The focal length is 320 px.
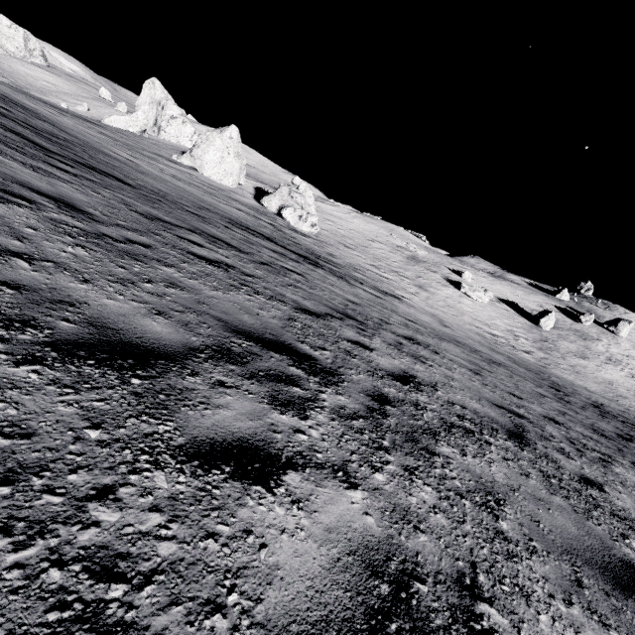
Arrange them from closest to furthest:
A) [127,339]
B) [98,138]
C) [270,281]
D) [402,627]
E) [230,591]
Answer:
1. [230,591]
2. [402,627]
3. [127,339]
4. [270,281]
5. [98,138]

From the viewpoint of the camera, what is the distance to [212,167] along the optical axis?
26.5 metres

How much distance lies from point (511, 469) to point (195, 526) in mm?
3904

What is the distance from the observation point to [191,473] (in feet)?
5.30

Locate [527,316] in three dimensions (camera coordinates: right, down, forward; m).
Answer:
(25.20, -0.18, 38.12)

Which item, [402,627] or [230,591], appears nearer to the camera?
[230,591]

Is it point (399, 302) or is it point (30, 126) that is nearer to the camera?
point (30, 126)

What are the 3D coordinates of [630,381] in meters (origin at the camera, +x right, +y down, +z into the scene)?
(30.38, 6.21, 30.81)

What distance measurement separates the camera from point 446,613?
63.6 inches

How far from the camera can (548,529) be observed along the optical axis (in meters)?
2.95

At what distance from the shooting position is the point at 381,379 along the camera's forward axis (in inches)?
180

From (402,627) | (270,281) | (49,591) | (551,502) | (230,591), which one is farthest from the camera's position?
(270,281)

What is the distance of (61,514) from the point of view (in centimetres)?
118

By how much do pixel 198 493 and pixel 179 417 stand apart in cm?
54

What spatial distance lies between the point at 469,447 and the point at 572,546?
118 centimetres

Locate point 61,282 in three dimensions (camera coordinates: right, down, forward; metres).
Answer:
(-2.16, -0.30, 2.68)

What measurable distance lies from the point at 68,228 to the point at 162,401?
3.21 meters

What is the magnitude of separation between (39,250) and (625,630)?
5545 mm

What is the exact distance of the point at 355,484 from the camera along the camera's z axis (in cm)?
217

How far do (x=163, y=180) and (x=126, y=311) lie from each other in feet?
48.9

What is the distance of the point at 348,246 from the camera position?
3041 centimetres

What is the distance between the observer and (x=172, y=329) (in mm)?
2881

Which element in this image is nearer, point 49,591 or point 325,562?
point 49,591
